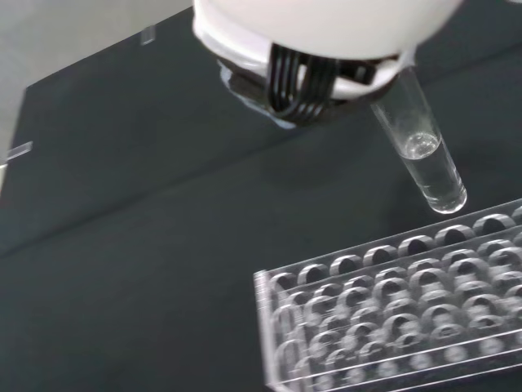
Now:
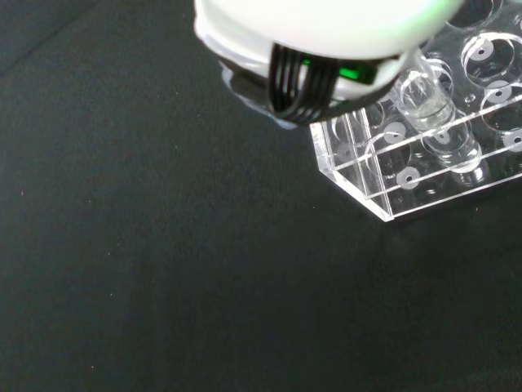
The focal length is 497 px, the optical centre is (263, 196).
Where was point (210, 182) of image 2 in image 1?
[188, 364]
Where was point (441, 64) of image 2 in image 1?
[346, 312]
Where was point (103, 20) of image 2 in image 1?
[120, 221]
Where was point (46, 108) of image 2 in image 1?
[63, 280]
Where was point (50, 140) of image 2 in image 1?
[63, 307]
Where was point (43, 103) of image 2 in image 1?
[61, 275]
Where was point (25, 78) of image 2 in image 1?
[47, 251]
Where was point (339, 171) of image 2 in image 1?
[277, 384]
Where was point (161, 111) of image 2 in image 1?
[157, 301]
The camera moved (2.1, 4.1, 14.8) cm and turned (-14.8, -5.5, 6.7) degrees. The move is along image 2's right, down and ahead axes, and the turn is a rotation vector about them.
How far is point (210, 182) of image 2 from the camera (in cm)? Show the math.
Same point in image 1: (188, 364)
Lens distortion: small
With the camera's turn undone = (188, 364) rotated by (14.8, 5.5, -6.7) degrees = (251, 233)
Parallax in y = 233 - 182 = 51 px
Pixels from centre = 233 - 196 = 37 px
Depth = (focal length × move down - pixels from centre × move ahead) / parallax = (497 × 4.1 - 37 × 14.8) / 51 = (2037.7 - 547.6) / 51 = 1490.1 / 51 = 29.2 cm
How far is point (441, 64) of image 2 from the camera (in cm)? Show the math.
Same point in image 1: (346, 312)
Lens distortion: small
With the camera's turn undone = (346, 312) rotated by (14.8, 5.5, -6.7) degrees = (399, 170)
Parallax in y = 170 - 64 = 106 px
Pixels from centre = 170 - 196 = -26 px
Depth = (focal length × move down - pixels from centre × move ahead) / parallax = (497 × 4.1 - (-26) × 14.8) / 106 = (2037.7 - (-384.8)) / 106 = 2422.5 / 106 = 22.9 cm
